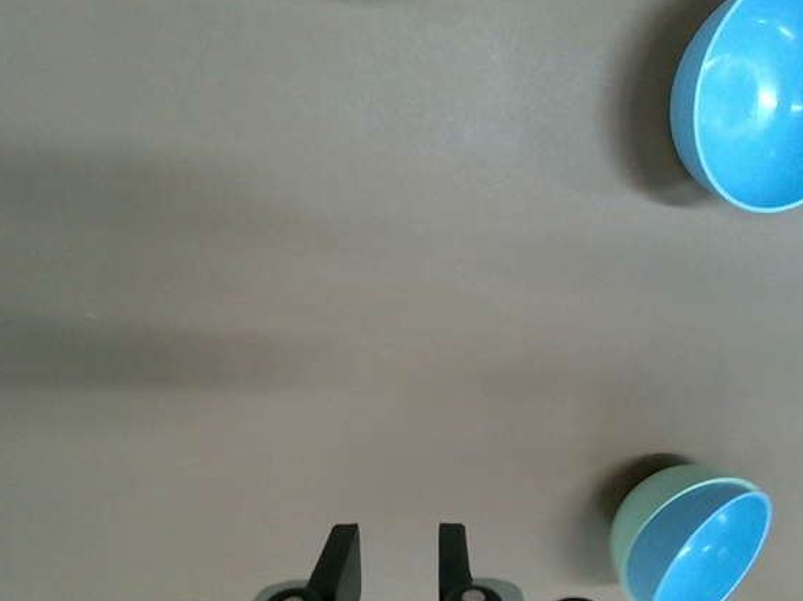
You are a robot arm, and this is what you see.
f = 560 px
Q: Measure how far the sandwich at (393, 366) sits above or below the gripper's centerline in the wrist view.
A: no sandwich in this image
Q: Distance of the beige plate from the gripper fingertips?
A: can't see any beige plate
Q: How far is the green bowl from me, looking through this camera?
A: 42.2 cm
